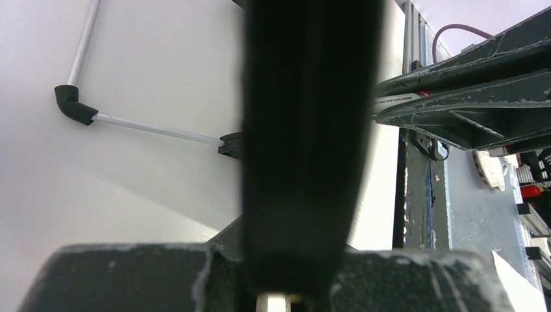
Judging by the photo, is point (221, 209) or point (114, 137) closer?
point (114, 137)

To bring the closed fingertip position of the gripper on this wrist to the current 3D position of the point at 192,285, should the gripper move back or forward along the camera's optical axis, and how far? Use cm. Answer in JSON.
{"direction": "back", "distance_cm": 11.8}

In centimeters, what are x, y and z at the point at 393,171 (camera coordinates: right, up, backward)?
(15.2, -2.0, -37.5)

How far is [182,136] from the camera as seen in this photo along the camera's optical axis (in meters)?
0.204

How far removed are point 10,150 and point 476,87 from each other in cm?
24.1

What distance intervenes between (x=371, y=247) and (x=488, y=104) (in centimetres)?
20.7

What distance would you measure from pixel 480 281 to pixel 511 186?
898mm

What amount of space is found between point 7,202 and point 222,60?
17.5 cm

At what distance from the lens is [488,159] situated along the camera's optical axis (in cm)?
60.3

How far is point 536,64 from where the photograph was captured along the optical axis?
0.141 metres

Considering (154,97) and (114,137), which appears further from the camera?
(154,97)

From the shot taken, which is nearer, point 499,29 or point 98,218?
point 98,218

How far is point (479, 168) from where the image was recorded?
58.1 centimetres

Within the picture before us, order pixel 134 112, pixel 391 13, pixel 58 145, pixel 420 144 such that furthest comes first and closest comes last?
pixel 391 13 > pixel 420 144 > pixel 134 112 > pixel 58 145

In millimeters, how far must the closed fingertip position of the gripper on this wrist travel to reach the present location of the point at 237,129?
104

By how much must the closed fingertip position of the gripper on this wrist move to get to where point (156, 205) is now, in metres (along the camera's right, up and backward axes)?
(-0.078, -0.013, -0.031)

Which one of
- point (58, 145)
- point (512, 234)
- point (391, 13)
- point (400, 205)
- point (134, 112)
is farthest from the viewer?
point (512, 234)

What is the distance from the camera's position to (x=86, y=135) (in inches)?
6.58

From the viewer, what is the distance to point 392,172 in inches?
14.67

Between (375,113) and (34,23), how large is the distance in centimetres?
20.9

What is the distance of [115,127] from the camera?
17.8cm

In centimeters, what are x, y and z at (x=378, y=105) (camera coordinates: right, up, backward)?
(5.5, 2.9, -15.7)

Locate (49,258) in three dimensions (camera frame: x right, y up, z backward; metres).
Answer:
(-0.117, -0.051, -0.141)

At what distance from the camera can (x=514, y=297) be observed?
0.514 metres

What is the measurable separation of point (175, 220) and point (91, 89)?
98mm

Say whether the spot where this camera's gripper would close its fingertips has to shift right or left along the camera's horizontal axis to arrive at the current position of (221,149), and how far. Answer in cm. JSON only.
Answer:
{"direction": "left", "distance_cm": 4.4}

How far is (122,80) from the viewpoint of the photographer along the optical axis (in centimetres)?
18.9
